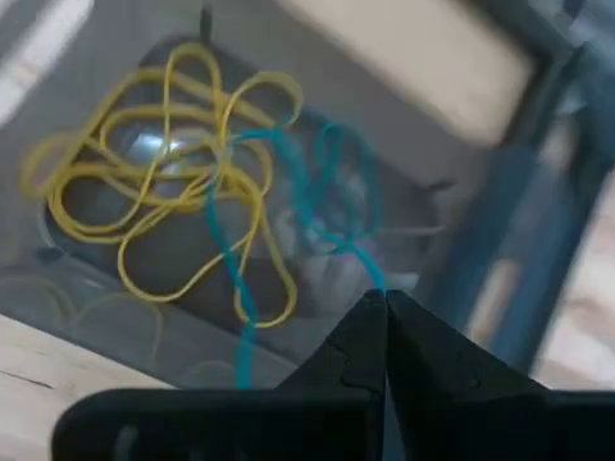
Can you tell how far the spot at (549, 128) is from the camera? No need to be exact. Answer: Roughly 25 centimetres
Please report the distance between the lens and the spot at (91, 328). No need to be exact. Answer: Roughly 20 centimetres
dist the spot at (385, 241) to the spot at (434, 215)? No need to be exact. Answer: Roughly 4 centimetres
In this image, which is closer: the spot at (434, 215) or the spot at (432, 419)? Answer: The spot at (432, 419)
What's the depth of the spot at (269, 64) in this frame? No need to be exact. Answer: Roughly 22 centimetres
